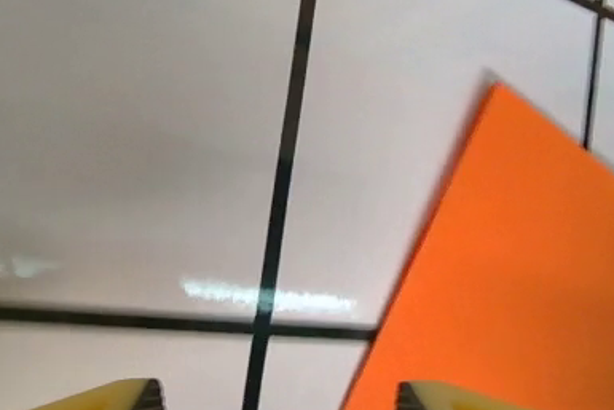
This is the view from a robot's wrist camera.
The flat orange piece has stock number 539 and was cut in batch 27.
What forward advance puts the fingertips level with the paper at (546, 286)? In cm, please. about 7.6 cm
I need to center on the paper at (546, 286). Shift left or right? right
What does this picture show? It shows a flat orange piece lying on shiny pale tiles with dark lines between them, with gripper tips at the bottom edge.
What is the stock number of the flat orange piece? Its stock number is 539.
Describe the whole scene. A flat orange sheet or panel with straight edges lies on a surface of pale, glossy tiles separated by dark lines. Bright streaks of reflected light show on the tiles toward the left and center. The yellowish tips of a gripper with dark ends poke in along the bottom edge.
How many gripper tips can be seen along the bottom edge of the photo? Two tips
